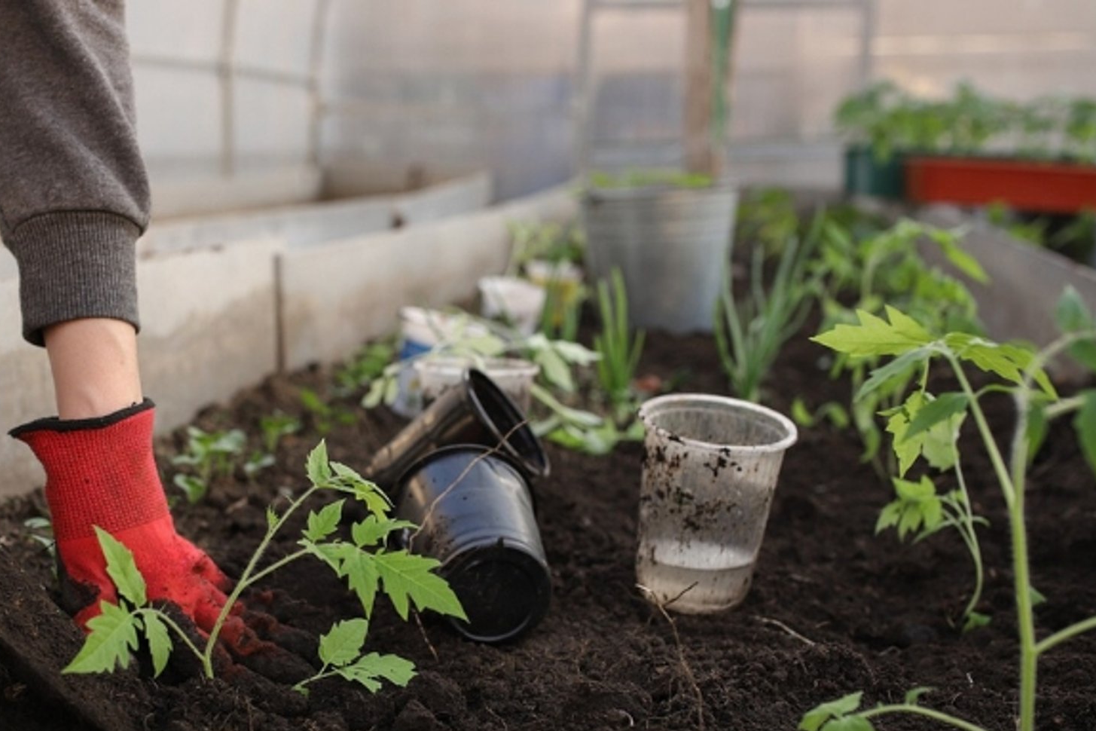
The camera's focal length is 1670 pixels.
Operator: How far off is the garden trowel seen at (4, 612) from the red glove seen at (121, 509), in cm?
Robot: They're about 11.9 centimetres apart.
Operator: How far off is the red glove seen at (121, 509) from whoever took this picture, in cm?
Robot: Maybe 110.9 centimetres.
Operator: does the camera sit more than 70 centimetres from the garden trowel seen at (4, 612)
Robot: yes
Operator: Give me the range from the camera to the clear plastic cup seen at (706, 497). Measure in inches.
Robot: Estimated at 49.6 inches.
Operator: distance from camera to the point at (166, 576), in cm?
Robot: 111.5 centimetres from the camera.
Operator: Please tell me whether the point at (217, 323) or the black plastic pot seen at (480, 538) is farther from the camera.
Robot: The point at (217, 323) is more distant.
